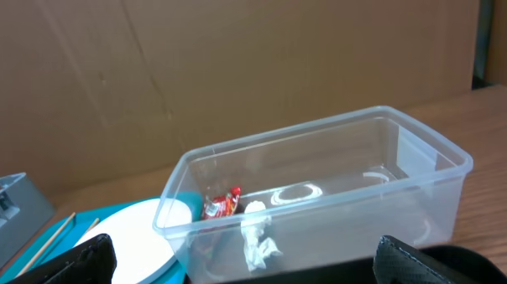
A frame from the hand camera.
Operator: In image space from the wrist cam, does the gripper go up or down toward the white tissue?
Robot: down
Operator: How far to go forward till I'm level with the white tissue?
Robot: about 5.6 inches
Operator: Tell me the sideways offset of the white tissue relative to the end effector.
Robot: right by 0.6 inches
